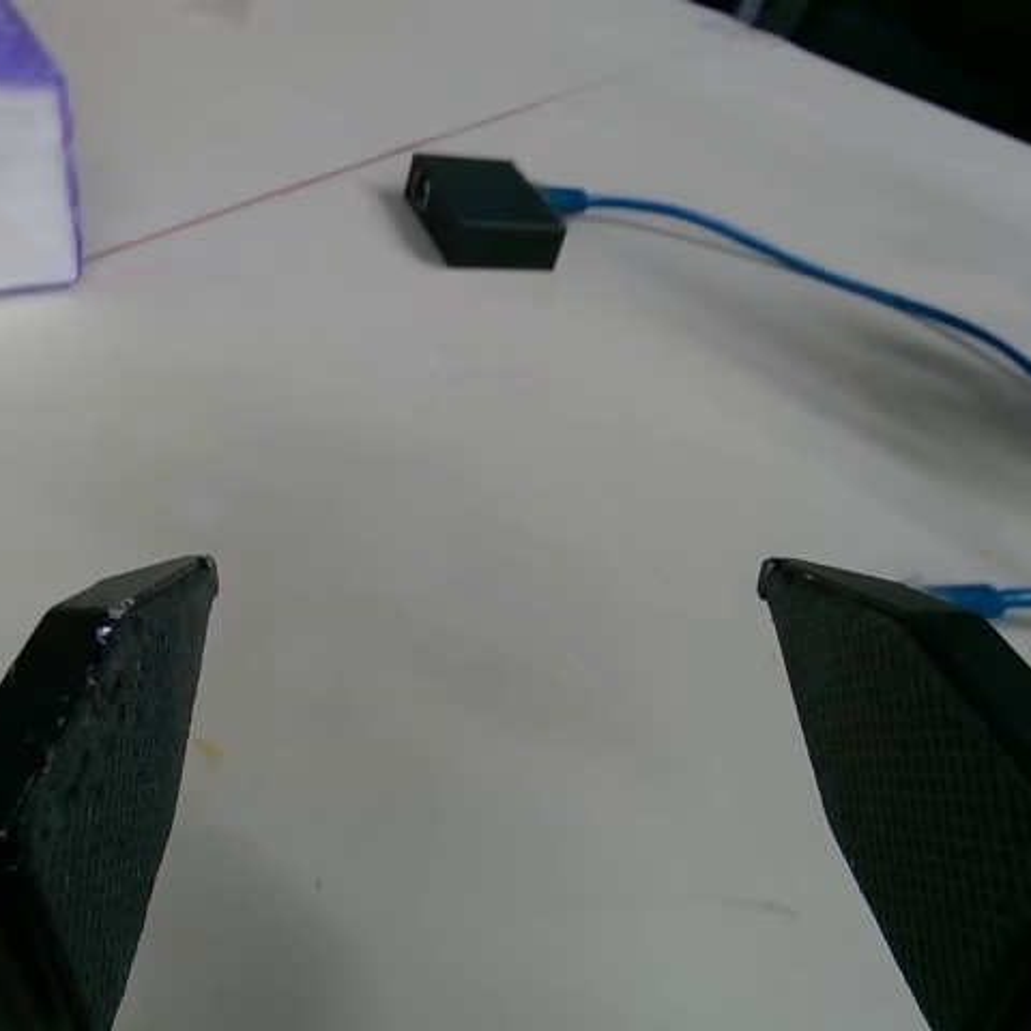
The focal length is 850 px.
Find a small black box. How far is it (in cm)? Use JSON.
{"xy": [486, 215], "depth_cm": 30.3}
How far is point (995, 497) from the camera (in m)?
0.282
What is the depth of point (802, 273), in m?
0.368
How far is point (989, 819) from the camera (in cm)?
6.3
